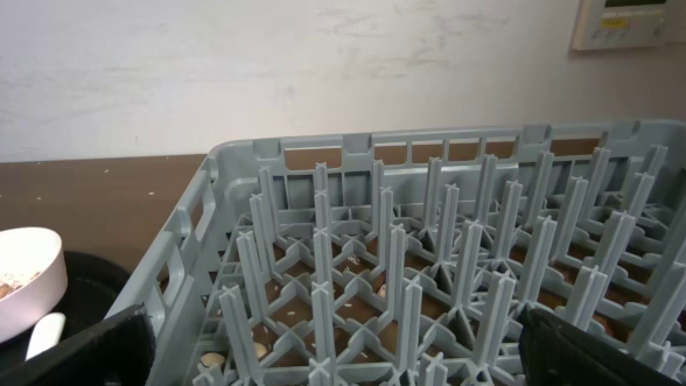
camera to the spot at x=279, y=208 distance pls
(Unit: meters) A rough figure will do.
I'd say 0.44 meters.
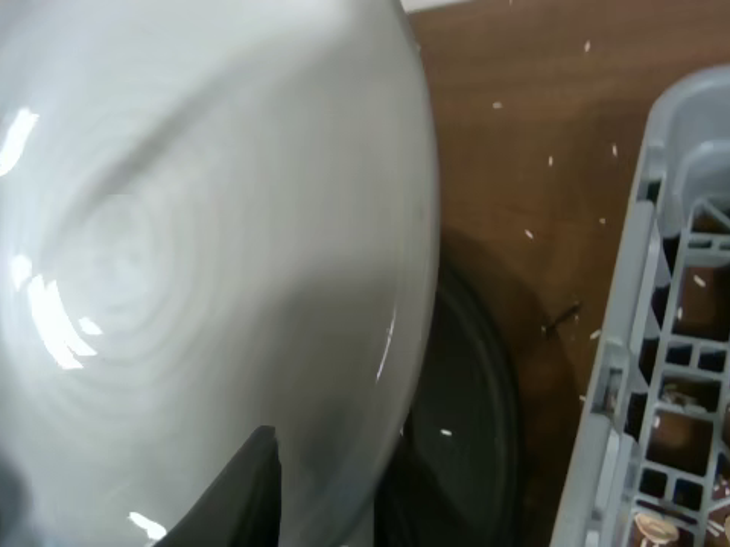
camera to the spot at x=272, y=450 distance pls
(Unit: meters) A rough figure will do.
I'd say 0.08 meters.
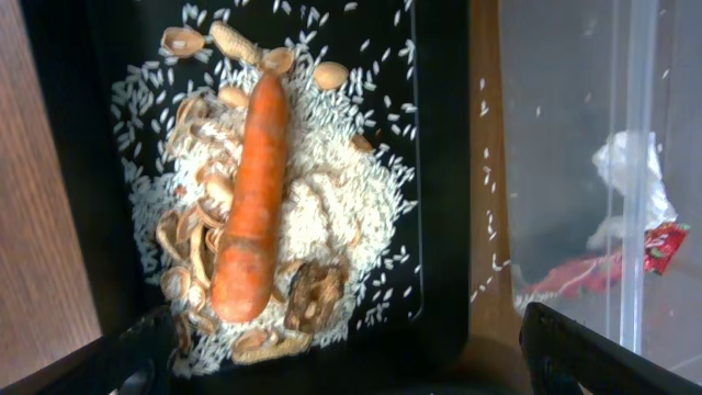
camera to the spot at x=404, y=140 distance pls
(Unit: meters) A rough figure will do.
I'd say 0.22 meters.
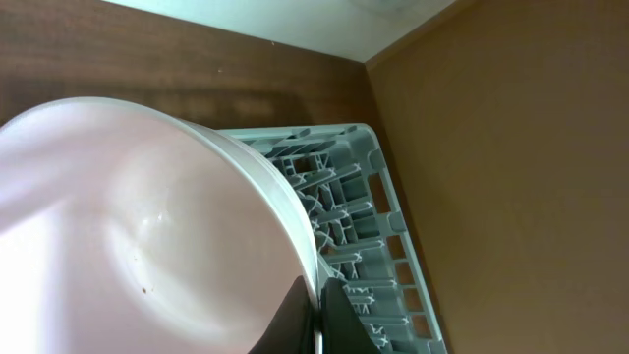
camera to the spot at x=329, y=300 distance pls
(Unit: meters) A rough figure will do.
I'd say 0.08 meters.
